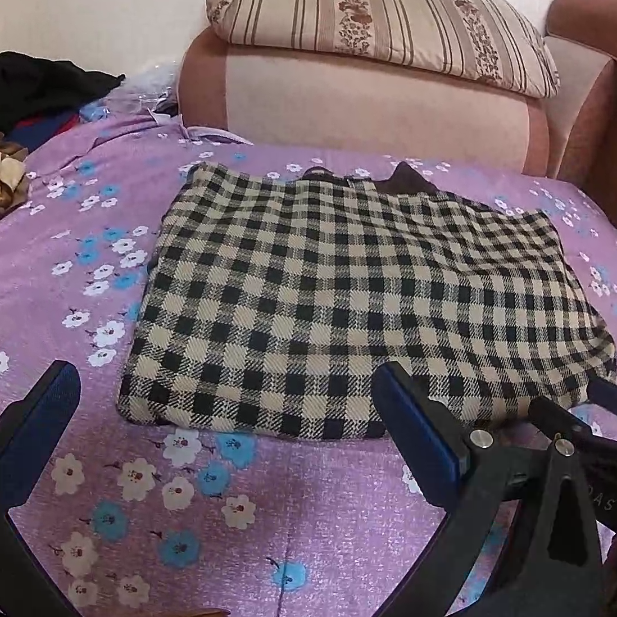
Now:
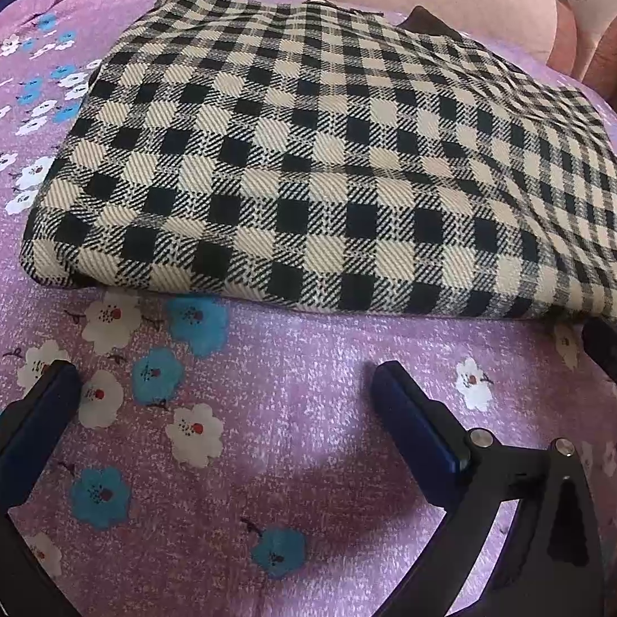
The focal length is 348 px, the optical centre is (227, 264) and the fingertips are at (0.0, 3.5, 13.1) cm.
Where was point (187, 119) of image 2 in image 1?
[227, 316]
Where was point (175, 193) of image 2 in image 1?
[221, 368]
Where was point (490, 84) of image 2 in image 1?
[453, 241]
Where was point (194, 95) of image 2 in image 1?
[230, 297]
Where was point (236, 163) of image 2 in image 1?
[260, 349]
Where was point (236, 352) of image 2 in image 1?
[261, 464]
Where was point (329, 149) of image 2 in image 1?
[320, 334]
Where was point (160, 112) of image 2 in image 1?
[208, 308]
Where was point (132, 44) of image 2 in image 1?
[179, 237]
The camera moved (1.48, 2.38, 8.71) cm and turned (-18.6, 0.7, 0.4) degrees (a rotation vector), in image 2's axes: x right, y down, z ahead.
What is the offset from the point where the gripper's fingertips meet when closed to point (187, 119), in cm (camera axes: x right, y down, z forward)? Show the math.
Match in image 1: (227, 316)
Lens distortion: too large to triangulate
Estimated depth: about 14.7 cm
Right of the camera: about -1.8 cm
Down from the camera: about -6.6 cm
From the fingertips = (right, down, depth) - fingertips = (-1.8, -6.6, 14.7) - (0.0, 3.5, 13.1) = (-1.8, -10.1, 1.6) cm
Between the fingers? no
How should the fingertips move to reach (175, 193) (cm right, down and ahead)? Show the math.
Match in image 1: (221, 368)
Lens distortion: too large to triangulate
Estimated depth: about 14.1 cm
Right of the camera = (x - centre x) * depth / focal length = (175 - 227) * 14.1 / 348 = -2.1 cm
Down from the camera = (y - centre y) * depth / focal length = (193 - 264) * 14.1 / 348 = -2.9 cm
From the fingertips = (right, down, depth) - fingertips = (-2.1, -2.9, 14.1) - (0.0, 3.5, 13.1) = (-2.1, -6.4, 1.0) cm
Between the fingers? no
